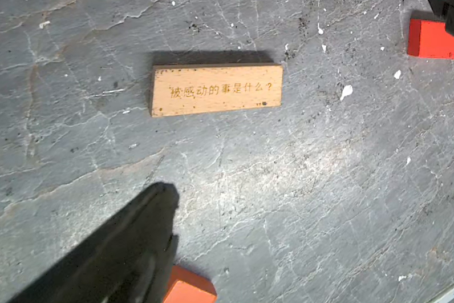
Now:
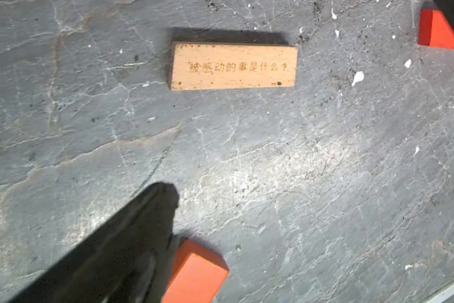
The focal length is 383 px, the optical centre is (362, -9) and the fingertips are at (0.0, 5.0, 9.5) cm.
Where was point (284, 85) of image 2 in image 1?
[270, 104]
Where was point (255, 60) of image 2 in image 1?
[239, 81]
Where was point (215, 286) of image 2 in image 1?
out of view
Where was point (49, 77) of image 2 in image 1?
[24, 109]
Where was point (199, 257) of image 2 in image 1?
[185, 283]
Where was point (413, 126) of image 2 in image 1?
[404, 137]
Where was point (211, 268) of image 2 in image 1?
[198, 293]
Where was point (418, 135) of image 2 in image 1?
[410, 146]
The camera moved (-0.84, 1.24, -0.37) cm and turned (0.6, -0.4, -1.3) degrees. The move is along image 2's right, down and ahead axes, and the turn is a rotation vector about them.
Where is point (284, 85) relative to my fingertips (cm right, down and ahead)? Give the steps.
Same point in image 1: (270, 104)
Lens distortion: small
Without the rotation = (270, 104) rotated by (-0.6, 0.4, 1.3) degrees = (270, 106)
Parallax in y = 106 − 85 = 21 px
Pixels from centre = 106 − (-9) = 115 px
Depth = (focal length × move down − pixels from centre × move ahead) ÷ parallax = (383 × 1.24 − 115 × (-0.37)) ÷ 21 = (474.92 − (-42.55)) ÷ 21 = 517.47 ÷ 21 = 24.6 cm
Right of the camera ≈ -5.0 cm
Down from the camera ≈ 5.7 cm
Offset = (right, down, depth) − fingertips = (-5.0, 5.7, 24.6) − (0.0, 5.0, 9.5) = (-5.0, 0.7, 15.1) cm
Is that point where the fingertips would close? no
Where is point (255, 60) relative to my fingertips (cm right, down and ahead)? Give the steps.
Same point in image 1: (239, 81)
Lens distortion: small
Without the rotation = (239, 81) rotated by (-0.6, 0.4, 1.3) degrees = (240, 82)
Parallax in y = 82 − 60 = 22 px
Pixels from centre = 82 − (-9) = 91 px
Depth = (focal length × move down − pixels from centre × move ahead) ÷ parallax = (383 × 1.24 − 91 × (-0.37)) ÷ 22 = (474.92 − (-33.67)) ÷ 22 = 508.59 ÷ 22 = 23.1 cm
Right of the camera ≈ -6.4 cm
Down from the camera ≈ 3.9 cm
Offset = (right, down, depth) − fingertips = (-6.4, 3.9, 23.1) − (0.0, 5.0, 9.5) = (-6.4, -1.1, 13.6) cm
Is that point where the fingertips would close? no
